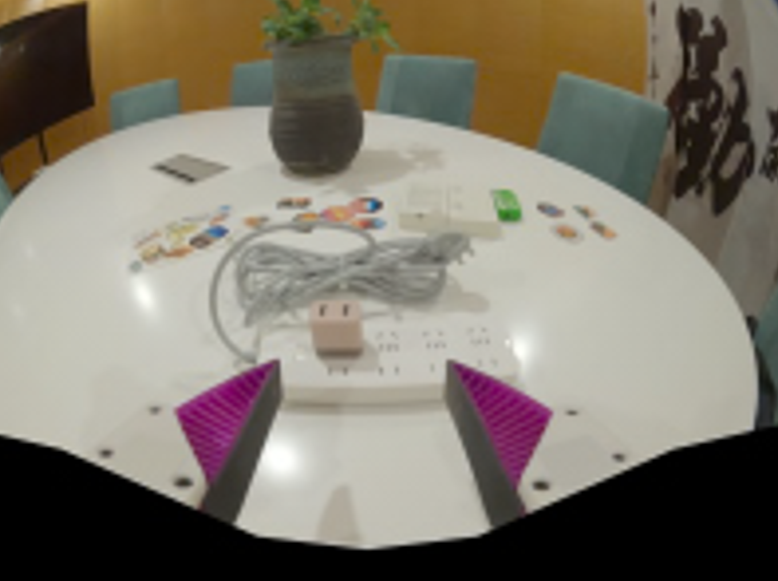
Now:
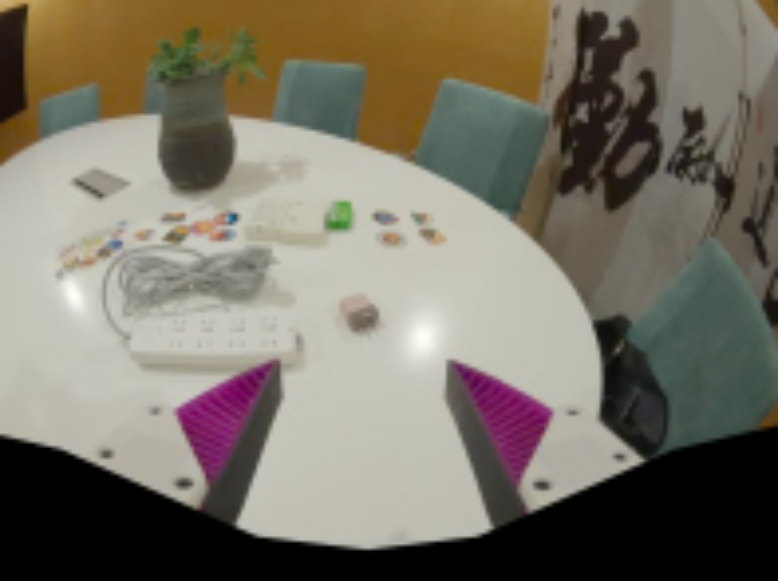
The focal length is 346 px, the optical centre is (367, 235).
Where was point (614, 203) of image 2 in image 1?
[719, 207]
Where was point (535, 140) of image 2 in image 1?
[657, 138]
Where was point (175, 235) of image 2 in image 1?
[301, 223]
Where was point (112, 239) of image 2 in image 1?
[211, 226]
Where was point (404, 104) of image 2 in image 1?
[502, 106]
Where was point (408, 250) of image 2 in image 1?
[587, 246]
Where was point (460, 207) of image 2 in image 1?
[614, 202]
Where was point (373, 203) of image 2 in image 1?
[533, 194]
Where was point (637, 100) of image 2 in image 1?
[734, 100]
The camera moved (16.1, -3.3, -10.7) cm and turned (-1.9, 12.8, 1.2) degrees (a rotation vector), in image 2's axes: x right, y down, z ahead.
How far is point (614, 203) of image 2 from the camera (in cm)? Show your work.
Same point in image 1: (719, 207)
Lens distortion: too large to triangulate
Estimated depth ≈ 116.3 cm
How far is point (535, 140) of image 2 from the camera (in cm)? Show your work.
Same point in image 1: (657, 138)
Lens distortion: too large to triangulate
Estimated depth ≈ 103.4 cm
